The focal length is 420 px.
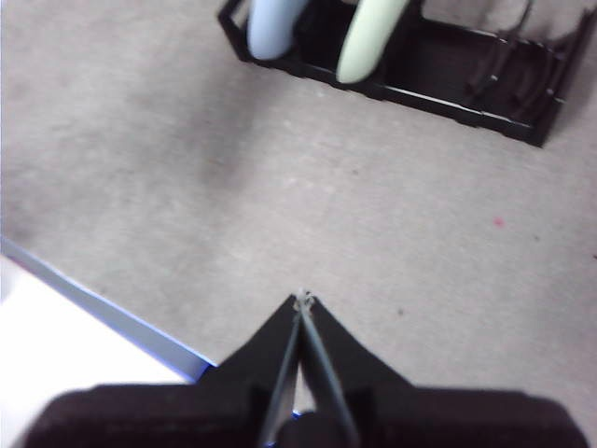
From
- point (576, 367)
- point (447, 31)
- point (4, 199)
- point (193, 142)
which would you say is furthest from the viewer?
point (4, 199)

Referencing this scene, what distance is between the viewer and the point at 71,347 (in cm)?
49.1

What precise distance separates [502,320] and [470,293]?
0.118ft

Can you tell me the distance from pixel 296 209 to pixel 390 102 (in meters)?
0.173

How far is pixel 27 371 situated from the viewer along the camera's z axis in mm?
492

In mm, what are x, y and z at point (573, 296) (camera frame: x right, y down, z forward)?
(246, 68, 388)

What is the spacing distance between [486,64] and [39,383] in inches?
24.48

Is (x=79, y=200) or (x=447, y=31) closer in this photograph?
(x=447, y=31)

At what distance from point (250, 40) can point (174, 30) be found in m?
0.247

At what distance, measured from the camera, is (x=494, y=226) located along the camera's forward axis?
42.7 cm

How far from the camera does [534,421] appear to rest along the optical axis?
0.054 meters

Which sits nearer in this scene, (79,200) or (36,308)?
(36,308)

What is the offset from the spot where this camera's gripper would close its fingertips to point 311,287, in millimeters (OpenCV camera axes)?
(6, 44, 316)

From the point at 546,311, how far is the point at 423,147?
208 mm

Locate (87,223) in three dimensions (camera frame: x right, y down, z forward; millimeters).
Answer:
(-284, 1, 548)

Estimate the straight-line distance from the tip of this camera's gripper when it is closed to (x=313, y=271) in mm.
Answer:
323

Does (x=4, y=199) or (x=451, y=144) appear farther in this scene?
(x=4, y=199)

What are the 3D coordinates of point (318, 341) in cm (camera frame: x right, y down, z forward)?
(0.3, 2.8, 9.9)

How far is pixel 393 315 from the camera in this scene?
42.0 centimetres

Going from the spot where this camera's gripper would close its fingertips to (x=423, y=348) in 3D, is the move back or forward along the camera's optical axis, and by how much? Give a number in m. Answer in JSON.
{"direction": "forward", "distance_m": 0.269}

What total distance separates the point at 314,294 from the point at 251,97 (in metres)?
0.278

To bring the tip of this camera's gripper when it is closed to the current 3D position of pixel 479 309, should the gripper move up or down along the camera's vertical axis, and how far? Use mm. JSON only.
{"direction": "down", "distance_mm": 57}

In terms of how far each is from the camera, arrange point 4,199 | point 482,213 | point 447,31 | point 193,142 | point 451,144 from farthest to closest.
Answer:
1. point 4,199
2. point 193,142
3. point 447,31
4. point 451,144
5. point 482,213

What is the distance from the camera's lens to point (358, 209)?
1.535 ft

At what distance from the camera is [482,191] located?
0.442 metres

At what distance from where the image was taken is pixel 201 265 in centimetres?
48.8

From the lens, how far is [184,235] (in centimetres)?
50.8
